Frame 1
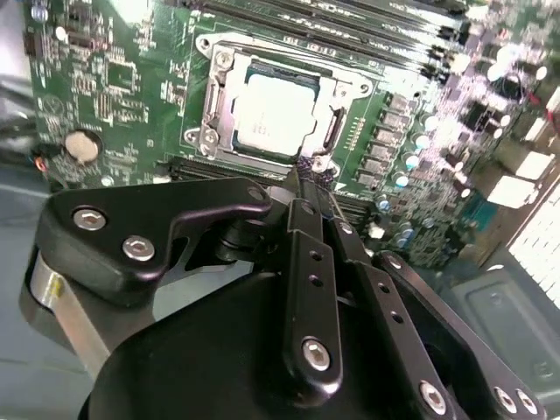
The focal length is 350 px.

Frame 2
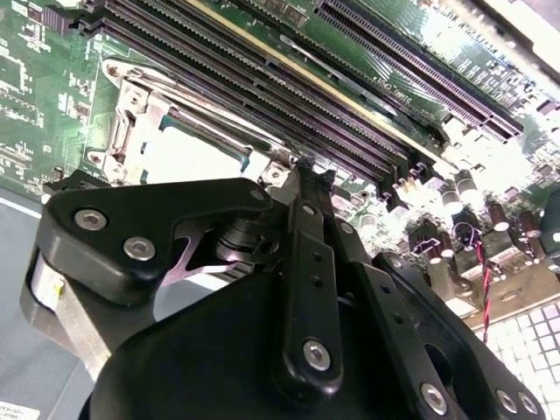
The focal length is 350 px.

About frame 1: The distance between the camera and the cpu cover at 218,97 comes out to 7.9 inches.
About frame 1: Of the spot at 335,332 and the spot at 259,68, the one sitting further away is the spot at 259,68.
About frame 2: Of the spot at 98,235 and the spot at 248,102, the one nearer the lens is the spot at 98,235.
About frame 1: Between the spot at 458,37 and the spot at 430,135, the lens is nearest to the spot at 458,37.
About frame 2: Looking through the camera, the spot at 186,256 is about 4.0 inches away.
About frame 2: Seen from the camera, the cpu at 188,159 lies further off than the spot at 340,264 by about 2.2 inches.
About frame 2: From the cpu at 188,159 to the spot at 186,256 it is 2.9 inches.
